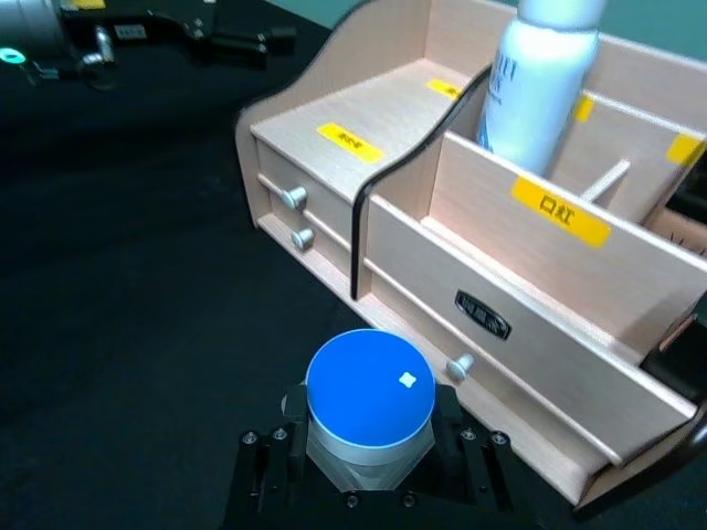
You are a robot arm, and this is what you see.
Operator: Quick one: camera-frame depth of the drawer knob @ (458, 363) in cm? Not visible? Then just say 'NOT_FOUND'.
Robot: 23.1cm.
